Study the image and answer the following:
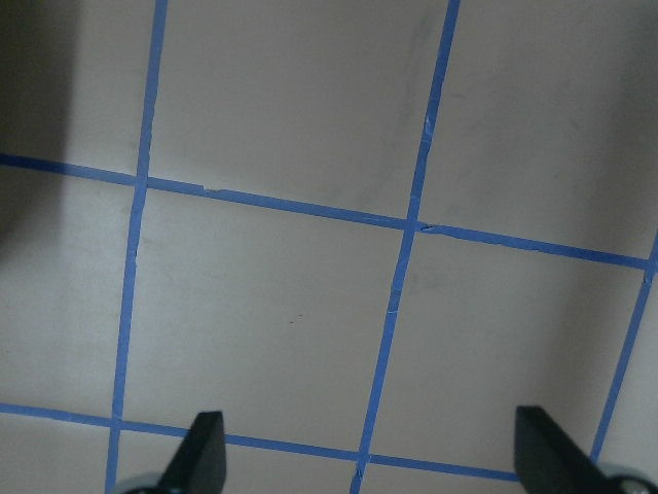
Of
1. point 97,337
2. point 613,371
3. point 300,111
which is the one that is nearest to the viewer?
point 300,111

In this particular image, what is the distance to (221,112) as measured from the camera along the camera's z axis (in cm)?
42.1

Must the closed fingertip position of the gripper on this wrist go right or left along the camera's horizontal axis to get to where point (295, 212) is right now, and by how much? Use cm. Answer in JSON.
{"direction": "left", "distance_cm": 4.8}

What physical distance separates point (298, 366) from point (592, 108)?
0.37 m

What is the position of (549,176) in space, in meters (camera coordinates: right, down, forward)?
(0.201, -0.063, 0.445)

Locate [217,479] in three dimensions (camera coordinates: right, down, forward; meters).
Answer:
(-0.034, 0.067, 0.135)

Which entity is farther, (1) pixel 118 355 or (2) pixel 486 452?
(2) pixel 486 452

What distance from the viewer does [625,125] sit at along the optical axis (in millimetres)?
439

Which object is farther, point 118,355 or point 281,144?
point 118,355

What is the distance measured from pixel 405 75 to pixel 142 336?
0.34 m

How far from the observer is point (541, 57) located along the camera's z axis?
1.396 feet

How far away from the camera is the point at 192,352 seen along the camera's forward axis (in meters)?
0.46

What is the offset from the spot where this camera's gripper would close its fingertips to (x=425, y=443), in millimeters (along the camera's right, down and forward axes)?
(82, 145, 329)

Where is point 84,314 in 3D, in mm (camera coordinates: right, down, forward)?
(-237, 67, 449)

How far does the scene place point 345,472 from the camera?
1.609 ft

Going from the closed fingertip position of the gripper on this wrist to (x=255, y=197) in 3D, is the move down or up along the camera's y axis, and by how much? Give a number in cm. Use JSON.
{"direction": "up", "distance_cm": 10.3}

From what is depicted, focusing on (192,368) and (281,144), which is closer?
(281,144)

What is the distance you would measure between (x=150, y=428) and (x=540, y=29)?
0.53 m

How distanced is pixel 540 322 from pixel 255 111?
1.115ft

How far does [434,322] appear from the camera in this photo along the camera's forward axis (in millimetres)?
466

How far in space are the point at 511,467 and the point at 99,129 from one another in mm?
524

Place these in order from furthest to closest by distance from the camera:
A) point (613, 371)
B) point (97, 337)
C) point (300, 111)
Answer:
point (613, 371) → point (97, 337) → point (300, 111)

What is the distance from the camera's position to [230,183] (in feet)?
1.42

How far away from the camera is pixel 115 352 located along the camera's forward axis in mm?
457

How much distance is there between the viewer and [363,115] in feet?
1.40

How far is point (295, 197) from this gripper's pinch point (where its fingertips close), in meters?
0.30

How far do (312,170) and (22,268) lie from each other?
0.28 metres
